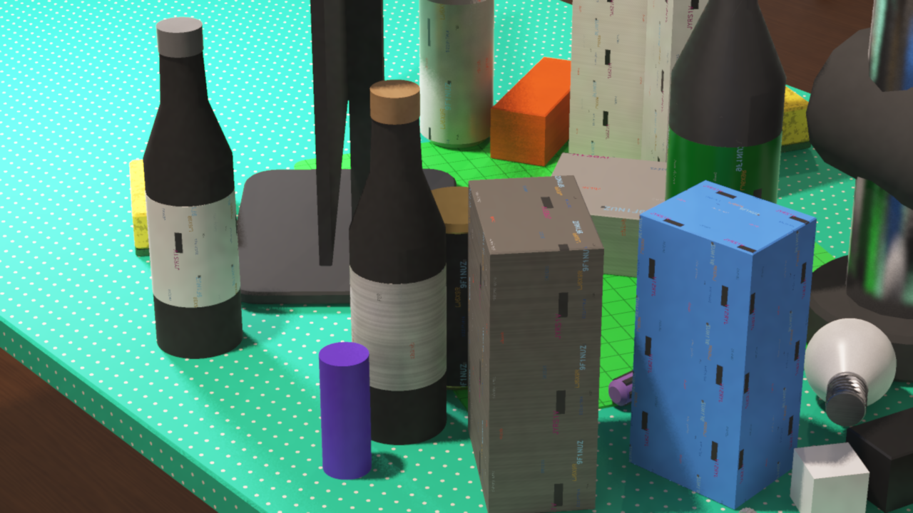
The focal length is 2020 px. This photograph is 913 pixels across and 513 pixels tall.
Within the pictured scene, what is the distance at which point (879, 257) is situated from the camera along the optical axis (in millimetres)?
1342

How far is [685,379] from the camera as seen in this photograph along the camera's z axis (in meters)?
1.203

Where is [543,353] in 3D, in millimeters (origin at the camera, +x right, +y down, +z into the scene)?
(50, 56, 1160)

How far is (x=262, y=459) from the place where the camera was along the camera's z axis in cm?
126.4

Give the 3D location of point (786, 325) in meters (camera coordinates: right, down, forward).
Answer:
(0.195, 0.041, 1.191)

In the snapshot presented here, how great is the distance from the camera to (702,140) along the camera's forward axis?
1325mm

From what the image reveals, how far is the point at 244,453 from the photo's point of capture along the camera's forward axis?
1271 millimetres

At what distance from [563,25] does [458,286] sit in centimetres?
72.8

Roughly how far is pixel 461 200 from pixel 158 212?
0.663ft

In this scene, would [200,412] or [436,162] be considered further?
[436,162]

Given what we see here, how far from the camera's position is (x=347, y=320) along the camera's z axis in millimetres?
1429

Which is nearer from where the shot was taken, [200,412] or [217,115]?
[200,412]

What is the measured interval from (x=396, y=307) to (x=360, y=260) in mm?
36

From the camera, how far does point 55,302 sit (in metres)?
1.454

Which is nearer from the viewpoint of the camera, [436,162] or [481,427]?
[481,427]

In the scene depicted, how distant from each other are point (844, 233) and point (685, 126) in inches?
10.91

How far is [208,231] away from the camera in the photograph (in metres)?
1.340
